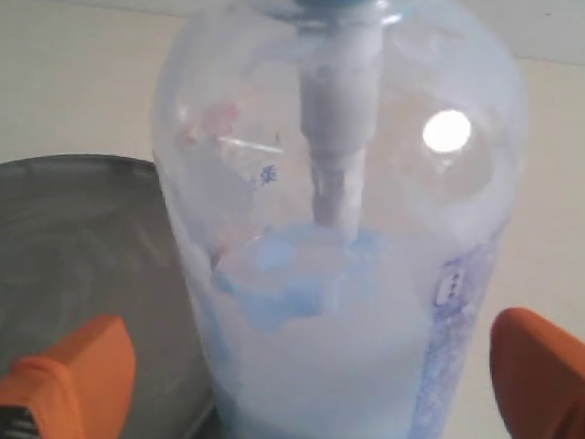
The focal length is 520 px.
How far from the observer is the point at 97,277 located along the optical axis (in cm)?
30.4

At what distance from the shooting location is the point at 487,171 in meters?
0.358

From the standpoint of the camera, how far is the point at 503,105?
16.50 inches

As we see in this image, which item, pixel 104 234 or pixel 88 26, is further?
pixel 88 26

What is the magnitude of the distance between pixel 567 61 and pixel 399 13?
0.525 feet

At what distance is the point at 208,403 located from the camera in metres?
0.101

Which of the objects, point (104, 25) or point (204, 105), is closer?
point (204, 105)

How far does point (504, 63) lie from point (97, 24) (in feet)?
1.354

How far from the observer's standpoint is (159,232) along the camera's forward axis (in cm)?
32.8

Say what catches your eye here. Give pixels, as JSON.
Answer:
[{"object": "soap", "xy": [286, 279]}]

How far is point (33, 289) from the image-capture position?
0.979ft

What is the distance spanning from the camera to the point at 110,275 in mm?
305

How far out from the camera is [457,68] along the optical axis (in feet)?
1.530

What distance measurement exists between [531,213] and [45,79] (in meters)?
0.416

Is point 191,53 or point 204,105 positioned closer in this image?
point 204,105

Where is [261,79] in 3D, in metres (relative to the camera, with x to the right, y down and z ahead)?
(-0.028, -0.124, 0.464)

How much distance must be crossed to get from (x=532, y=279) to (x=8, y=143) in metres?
0.376

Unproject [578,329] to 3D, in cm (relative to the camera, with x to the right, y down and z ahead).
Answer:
(14.3, 5.5, 26.4)
